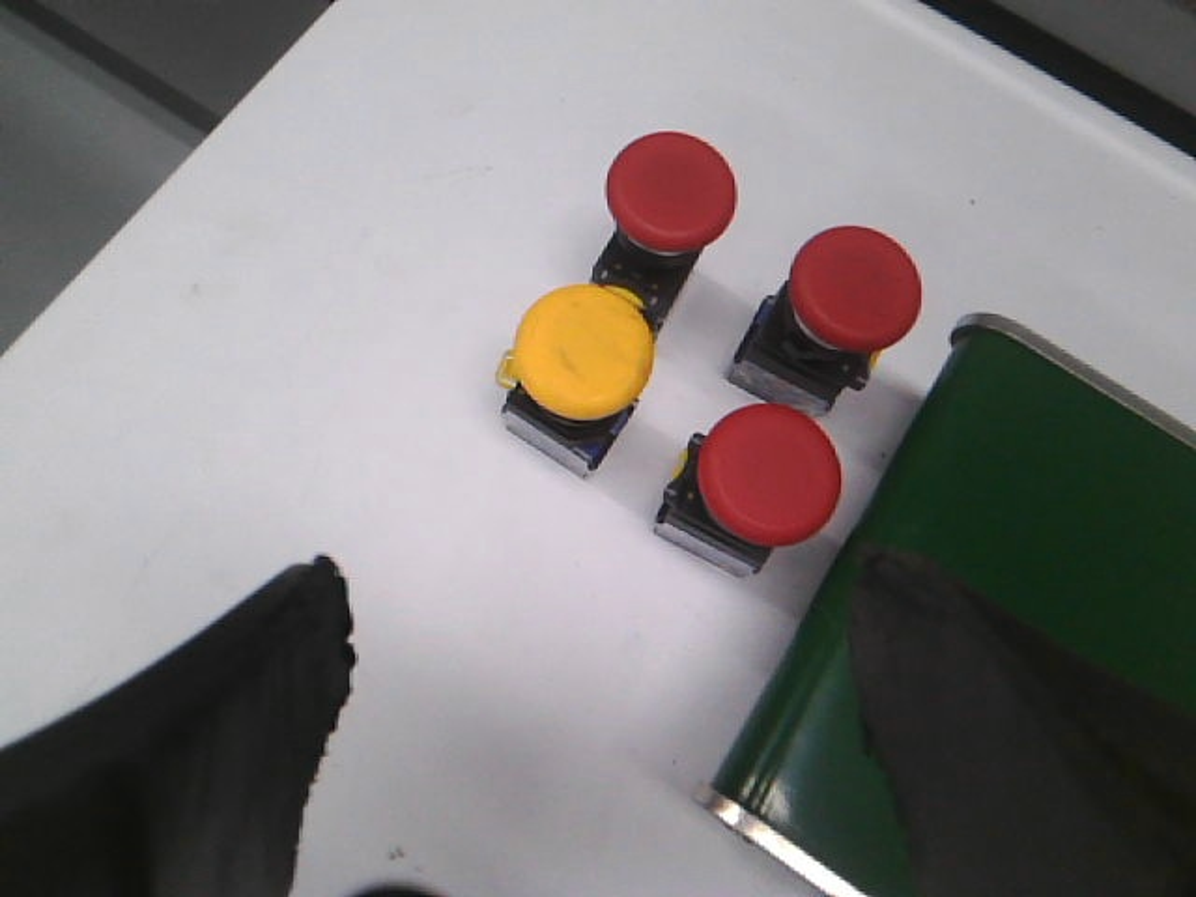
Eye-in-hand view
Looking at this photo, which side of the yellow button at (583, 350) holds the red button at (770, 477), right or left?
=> right
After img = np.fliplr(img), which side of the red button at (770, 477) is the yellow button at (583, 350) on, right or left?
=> right
